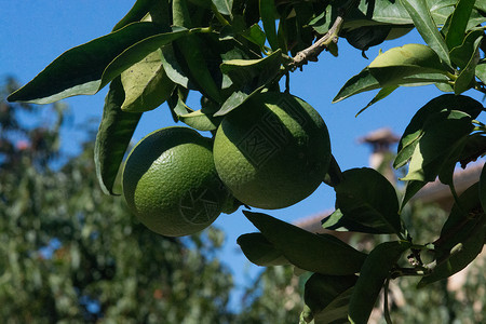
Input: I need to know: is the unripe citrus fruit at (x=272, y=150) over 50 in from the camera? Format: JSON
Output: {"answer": false}
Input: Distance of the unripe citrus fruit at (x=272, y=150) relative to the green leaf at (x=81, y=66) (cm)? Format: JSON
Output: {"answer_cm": 12}
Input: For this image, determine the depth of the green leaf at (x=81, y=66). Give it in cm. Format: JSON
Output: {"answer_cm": 62}
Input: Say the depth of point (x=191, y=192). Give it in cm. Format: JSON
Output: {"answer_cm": 70}
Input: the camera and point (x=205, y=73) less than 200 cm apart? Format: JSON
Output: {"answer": true}
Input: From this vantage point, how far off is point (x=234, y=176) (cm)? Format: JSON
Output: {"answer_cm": 64}
